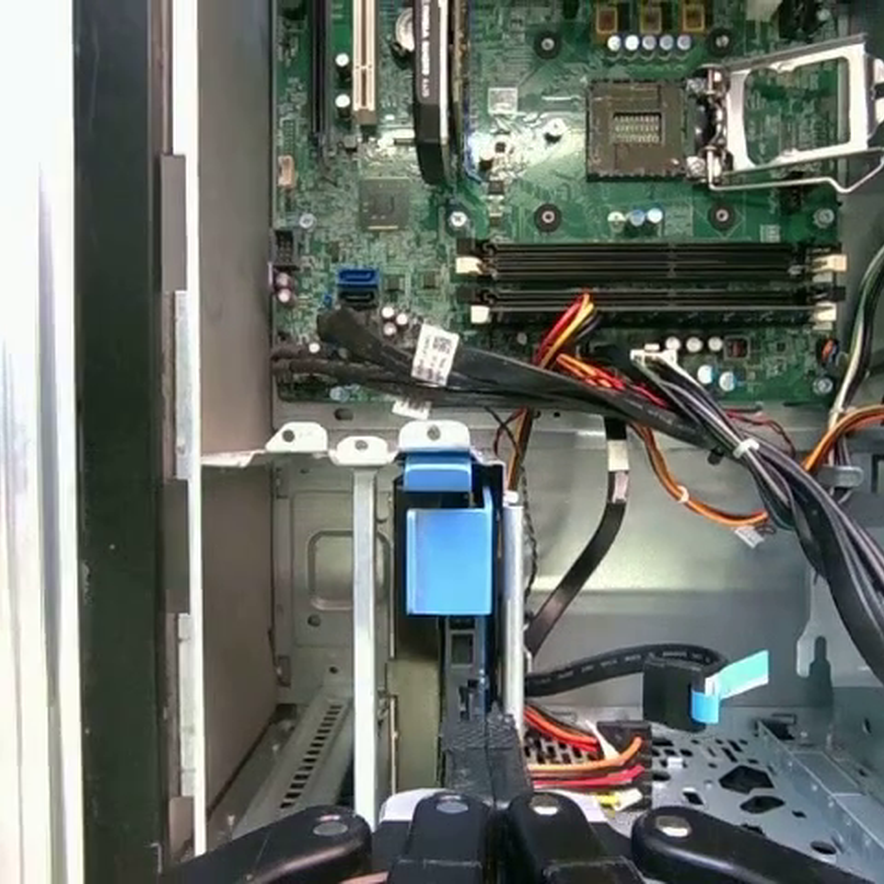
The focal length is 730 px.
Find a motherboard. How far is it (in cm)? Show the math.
Location: (488, 161)
Opposite edges: (275, 201), (837, 201)
Apparent span = 837 − 275 = 562 px
Actual span ≈ 24.2 cm
Distance from the camera = focal length × actual span / apparent span = 730 × 24.2 / 562 = 31.4 cm
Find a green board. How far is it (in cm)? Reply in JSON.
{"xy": [525, 96], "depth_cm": 31.5}
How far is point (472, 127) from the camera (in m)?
0.317
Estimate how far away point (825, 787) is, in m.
0.279
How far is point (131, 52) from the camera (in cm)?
16.4
